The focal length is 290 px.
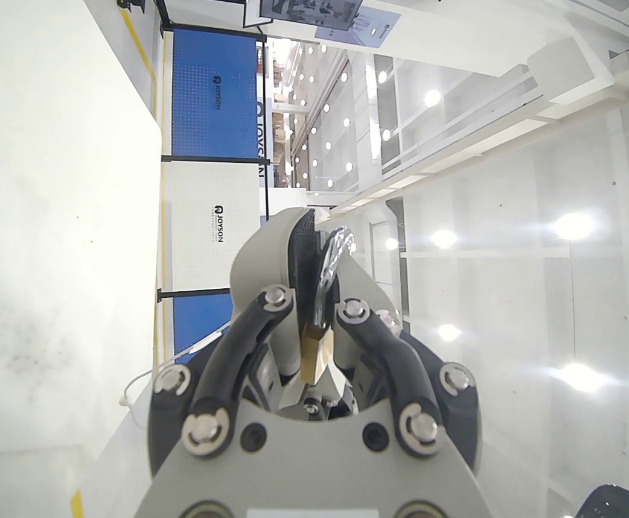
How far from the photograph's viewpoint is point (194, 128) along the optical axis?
2948 mm

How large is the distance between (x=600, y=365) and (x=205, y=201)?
5383 mm

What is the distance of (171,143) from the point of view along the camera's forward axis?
292.6cm

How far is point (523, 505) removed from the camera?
4.148 meters

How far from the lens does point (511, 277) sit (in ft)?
13.701

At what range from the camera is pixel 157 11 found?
2637 mm

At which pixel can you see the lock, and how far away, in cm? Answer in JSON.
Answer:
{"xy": [317, 357], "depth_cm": 12.2}

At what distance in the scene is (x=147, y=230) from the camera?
23.92 inches

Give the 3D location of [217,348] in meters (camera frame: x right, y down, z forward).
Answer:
(-0.027, 0.025, 0.082)

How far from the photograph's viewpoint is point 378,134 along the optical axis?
5.619 metres

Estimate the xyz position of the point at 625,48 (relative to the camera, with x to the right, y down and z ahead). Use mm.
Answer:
(3814, -2552, 2862)

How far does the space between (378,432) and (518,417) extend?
5.614m

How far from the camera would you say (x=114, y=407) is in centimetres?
46.5

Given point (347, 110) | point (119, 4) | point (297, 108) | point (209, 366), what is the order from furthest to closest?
point (297, 108) → point (347, 110) → point (119, 4) → point (209, 366)

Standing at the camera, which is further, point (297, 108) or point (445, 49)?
point (297, 108)

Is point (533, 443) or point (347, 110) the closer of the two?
point (533, 443)

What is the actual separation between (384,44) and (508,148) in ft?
8.296

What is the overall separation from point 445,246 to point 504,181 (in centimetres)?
137.2
